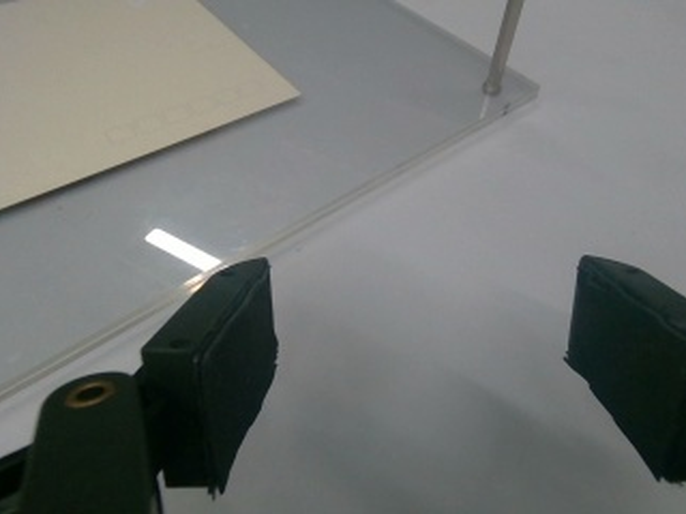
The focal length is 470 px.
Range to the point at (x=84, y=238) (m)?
It's 0.146 m away.
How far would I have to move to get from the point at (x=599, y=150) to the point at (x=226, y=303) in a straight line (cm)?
I get 16.5 cm.
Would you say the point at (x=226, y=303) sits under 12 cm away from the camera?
Yep.
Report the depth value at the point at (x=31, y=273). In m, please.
It's roughly 0.139 m from the lens.
